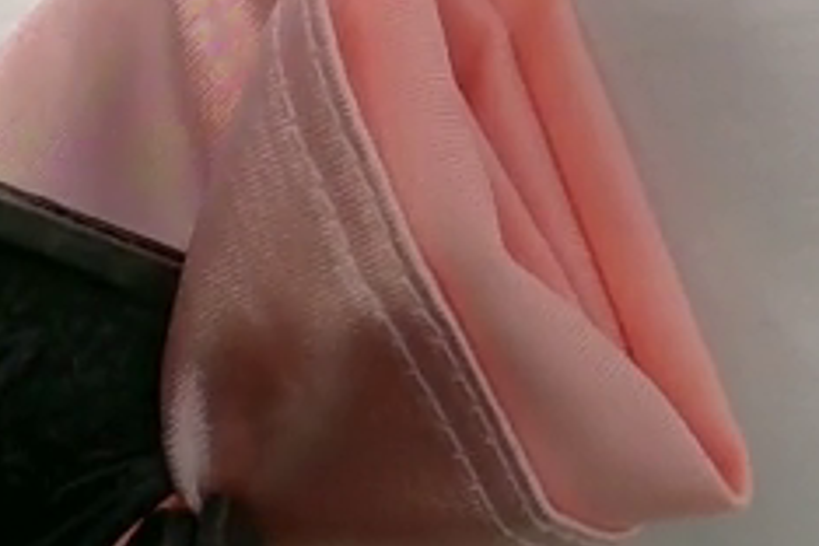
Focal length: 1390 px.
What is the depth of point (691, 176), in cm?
14.6
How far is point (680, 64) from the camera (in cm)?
14.4
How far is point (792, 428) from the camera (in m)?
0.15
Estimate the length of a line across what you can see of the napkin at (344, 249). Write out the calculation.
True span ≈ 5.3 cm
Opposite edges: (165, 356), (608, 94)
Span in the image = √((608 - 165)² + (356 - 94)²) = 515 px
